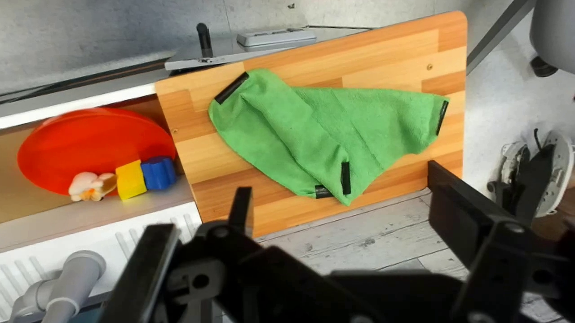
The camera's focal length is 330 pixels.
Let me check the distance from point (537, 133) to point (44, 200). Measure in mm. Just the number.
1463

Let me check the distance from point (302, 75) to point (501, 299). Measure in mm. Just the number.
355

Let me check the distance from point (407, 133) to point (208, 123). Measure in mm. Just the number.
260

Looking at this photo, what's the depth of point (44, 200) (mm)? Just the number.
483

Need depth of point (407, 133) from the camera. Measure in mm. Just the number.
440

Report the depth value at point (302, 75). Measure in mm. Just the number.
405

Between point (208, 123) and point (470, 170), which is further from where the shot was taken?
point (470, 170)

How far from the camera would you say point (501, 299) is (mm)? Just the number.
81

